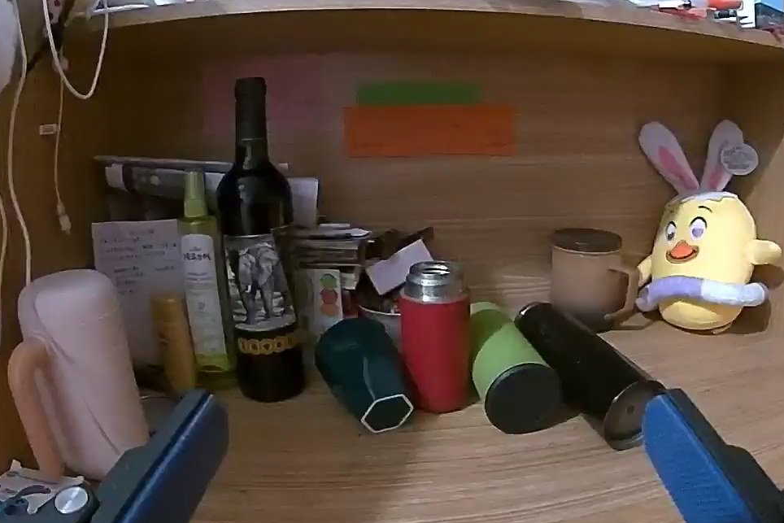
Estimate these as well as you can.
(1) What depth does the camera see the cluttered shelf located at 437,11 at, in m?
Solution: approx. 0.37 meters
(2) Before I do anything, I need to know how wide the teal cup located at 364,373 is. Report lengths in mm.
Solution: approx. 66 millimeters
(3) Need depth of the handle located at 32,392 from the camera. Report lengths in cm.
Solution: approx. 24 centimeters
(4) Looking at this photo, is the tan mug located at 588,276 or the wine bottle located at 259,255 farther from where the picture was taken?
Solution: the tan mug
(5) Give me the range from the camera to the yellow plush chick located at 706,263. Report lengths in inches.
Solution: approx. 21 inches
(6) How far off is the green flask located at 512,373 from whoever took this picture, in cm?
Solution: approx. 38 centimeters
